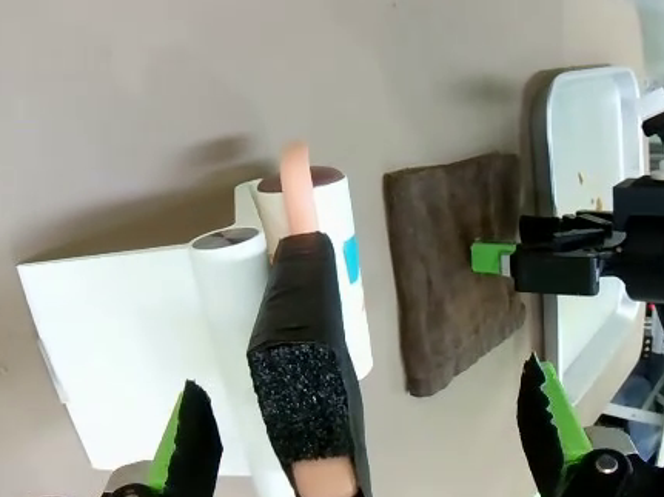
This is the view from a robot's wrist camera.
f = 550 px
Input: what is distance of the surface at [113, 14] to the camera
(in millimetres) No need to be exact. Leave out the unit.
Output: 223
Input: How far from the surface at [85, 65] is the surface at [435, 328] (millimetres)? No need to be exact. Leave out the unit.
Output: 289
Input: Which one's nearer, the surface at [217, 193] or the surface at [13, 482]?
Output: surface at [13, 482]
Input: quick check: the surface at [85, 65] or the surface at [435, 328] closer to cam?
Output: surface at [85, 65]
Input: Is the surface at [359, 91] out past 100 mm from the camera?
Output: yes
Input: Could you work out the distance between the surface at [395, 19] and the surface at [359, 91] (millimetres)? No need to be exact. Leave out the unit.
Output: 64
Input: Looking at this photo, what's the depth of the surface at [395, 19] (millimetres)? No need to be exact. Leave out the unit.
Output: 352
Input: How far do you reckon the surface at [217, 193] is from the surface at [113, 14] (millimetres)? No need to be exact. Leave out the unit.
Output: 102
